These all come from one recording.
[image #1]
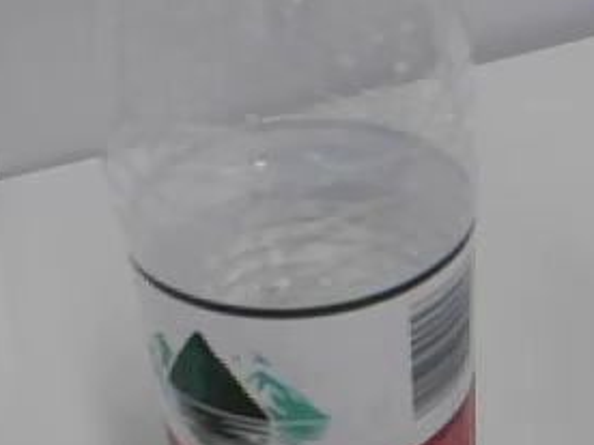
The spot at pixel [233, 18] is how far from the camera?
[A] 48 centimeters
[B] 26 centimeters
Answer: A
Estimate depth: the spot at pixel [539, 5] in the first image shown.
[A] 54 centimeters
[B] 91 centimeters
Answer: A
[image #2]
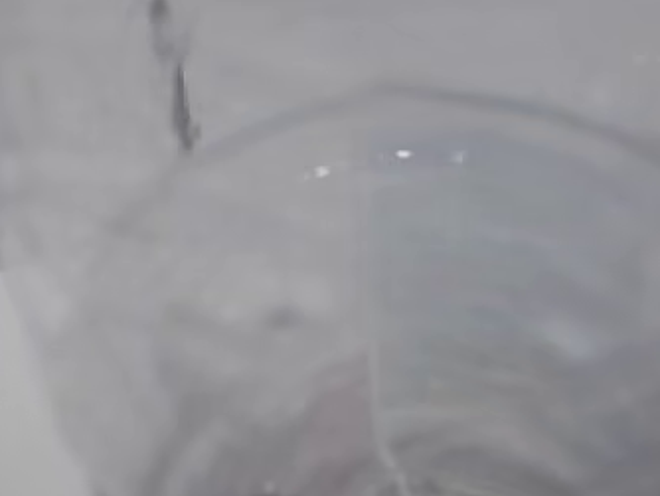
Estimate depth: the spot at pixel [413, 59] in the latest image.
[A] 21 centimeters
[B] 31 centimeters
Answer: B
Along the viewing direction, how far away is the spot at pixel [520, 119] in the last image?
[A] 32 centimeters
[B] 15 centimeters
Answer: A
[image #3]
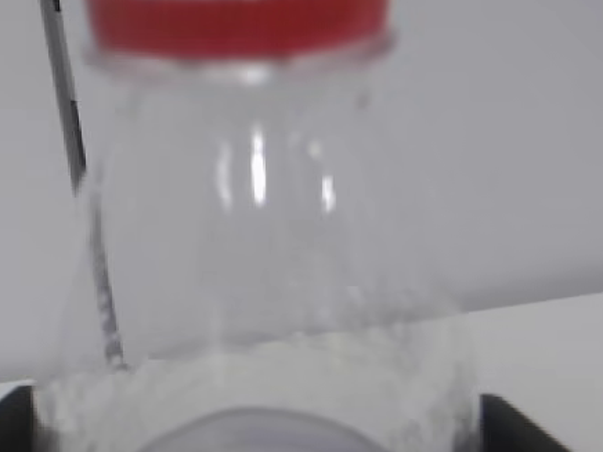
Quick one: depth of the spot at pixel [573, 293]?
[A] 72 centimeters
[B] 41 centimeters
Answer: B
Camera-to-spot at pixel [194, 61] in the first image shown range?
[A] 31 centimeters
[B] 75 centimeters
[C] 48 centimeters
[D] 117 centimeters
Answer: C
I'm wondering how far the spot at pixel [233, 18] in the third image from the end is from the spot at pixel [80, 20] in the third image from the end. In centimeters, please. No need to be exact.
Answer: 7 centimeters
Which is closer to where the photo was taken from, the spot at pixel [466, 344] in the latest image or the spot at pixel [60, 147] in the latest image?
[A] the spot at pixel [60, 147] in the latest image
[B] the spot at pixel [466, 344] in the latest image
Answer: A
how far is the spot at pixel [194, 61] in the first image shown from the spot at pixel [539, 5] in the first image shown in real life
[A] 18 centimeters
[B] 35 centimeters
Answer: A
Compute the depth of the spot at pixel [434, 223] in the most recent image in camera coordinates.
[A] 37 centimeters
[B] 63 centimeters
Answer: A
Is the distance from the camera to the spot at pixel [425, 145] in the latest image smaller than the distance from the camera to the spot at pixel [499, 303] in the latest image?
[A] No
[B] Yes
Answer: B
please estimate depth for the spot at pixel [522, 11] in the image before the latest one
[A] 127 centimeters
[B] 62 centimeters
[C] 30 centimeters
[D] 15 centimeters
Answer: C
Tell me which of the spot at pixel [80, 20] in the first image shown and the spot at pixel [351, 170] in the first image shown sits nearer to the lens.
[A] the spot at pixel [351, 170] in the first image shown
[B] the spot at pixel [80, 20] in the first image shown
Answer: A
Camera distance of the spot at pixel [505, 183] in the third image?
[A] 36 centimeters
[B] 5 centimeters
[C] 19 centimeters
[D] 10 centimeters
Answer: A
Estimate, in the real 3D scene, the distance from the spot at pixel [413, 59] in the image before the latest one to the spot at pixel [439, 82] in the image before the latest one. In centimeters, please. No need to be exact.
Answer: 1 centimeter
